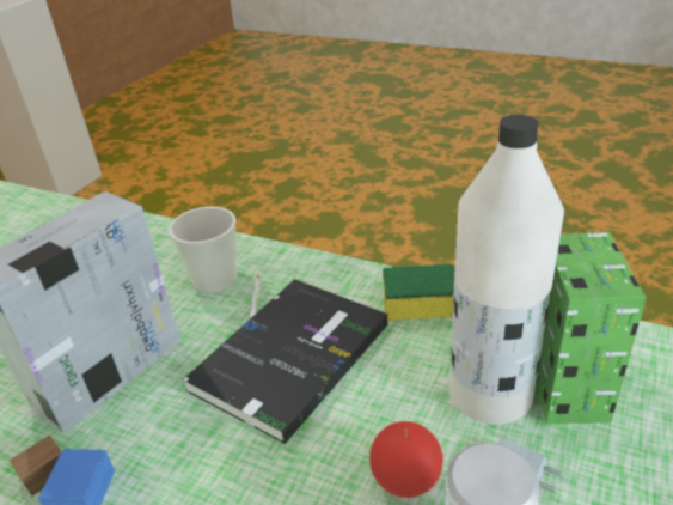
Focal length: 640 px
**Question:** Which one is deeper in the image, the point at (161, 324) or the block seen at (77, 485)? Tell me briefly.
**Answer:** The point at (161, 324) is further away.

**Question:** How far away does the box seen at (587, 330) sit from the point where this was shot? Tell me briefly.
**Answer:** The box seen at (587, 330) sits about 57.1 cm away.

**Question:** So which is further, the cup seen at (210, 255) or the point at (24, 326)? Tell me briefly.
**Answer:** The cup seen at (210, 255) lies farther out.

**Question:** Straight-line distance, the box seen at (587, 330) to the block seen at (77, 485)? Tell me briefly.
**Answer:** Roughly 48.5 cm.

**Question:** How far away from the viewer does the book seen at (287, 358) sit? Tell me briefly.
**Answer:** The depth is 72.3 cm.

